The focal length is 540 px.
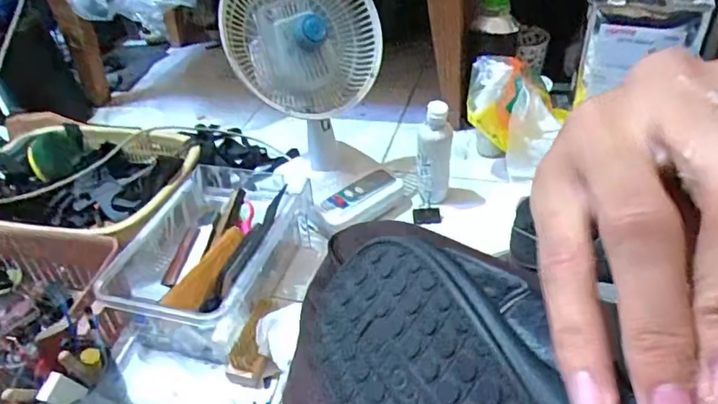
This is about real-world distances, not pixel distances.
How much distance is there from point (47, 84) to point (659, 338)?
45.69 inches

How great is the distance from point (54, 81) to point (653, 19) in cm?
105.3

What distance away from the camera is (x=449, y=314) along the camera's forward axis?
6.67 inches

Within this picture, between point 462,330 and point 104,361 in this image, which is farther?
point 104,361

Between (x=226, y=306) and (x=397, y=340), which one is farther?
(x=226, y=306)

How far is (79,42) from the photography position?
1.047 metres

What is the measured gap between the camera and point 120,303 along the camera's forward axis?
1.883 ft

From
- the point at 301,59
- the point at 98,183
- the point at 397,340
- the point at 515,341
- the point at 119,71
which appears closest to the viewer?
the point at 515,341

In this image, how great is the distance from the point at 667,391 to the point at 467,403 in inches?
2.16

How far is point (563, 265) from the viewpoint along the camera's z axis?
0.475ft

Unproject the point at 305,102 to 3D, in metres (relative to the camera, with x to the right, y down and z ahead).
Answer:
(-0.071, -0.133, 0.714)

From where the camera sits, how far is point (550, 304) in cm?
14.6

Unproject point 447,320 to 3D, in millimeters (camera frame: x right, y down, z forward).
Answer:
(28, 38, 170)

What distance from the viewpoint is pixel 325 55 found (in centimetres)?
72.2

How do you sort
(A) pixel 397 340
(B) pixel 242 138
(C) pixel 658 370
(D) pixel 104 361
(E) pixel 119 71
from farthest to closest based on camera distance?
(E) pixel 119 71
(B) pixel 242 138
(D) pixel 104 361
(A) pixel 397 340
(C) pixel 658 370

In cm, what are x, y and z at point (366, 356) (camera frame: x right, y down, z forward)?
(0.3, 5.4, 18.9)

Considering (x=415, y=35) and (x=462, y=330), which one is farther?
(x=415, y=35)

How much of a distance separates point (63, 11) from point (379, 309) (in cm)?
104.4

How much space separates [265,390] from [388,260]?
0.452 metres

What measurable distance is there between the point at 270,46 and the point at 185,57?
27.17 inches

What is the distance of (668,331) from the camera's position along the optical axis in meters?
0.121

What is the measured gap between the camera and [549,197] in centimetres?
16.4

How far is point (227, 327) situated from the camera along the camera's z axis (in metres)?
0.601
